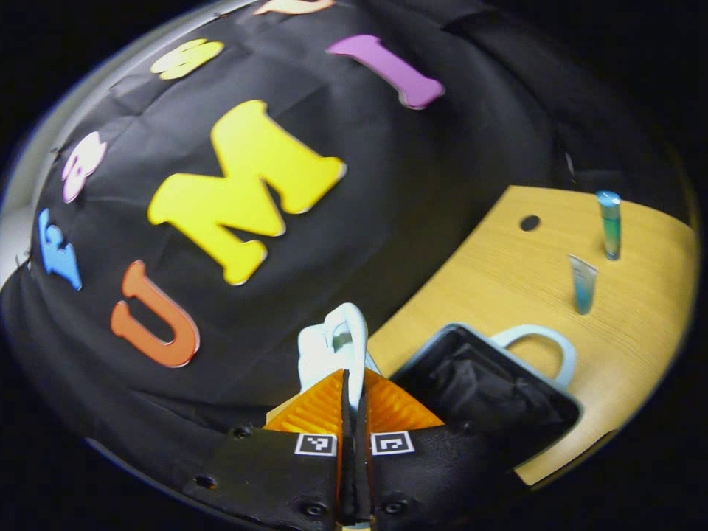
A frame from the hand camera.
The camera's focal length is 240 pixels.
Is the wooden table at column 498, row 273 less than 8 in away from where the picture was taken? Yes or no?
No.
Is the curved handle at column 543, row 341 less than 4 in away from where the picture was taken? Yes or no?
No.
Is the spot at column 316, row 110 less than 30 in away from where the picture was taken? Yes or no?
Yes.
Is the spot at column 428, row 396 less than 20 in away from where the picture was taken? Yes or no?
Yes.
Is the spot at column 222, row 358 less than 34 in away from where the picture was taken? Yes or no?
Yes.
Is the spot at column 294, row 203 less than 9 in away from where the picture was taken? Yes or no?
No.
